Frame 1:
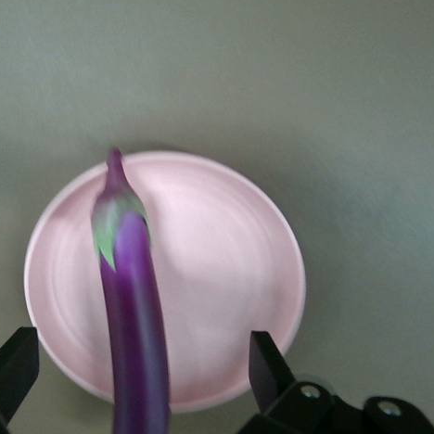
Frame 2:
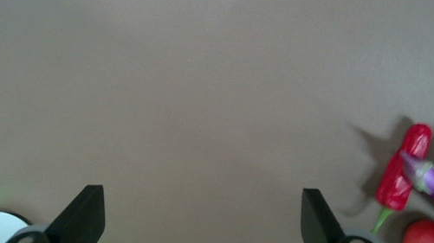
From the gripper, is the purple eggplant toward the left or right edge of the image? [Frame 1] Left
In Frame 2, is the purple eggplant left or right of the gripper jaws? Right
